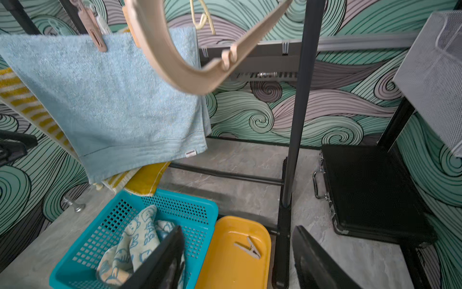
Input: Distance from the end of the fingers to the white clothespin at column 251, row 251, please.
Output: roughly 0.418m
